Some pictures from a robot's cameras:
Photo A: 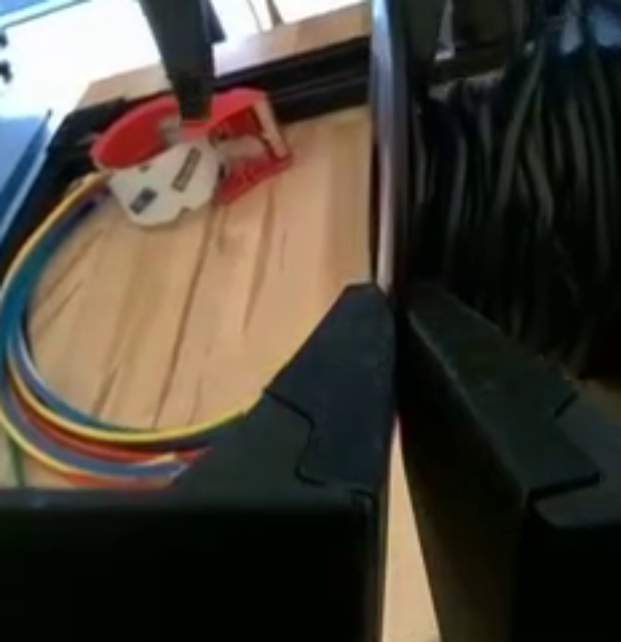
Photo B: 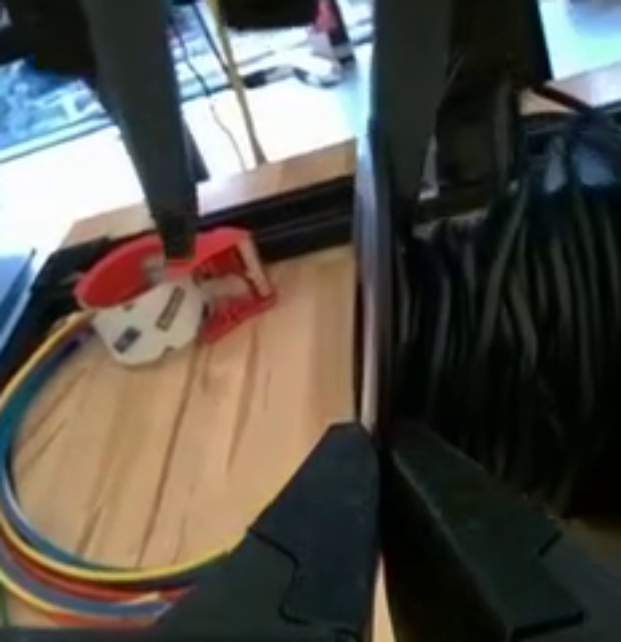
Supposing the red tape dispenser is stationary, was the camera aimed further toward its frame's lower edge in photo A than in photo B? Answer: yes
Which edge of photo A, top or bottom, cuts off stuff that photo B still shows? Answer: top
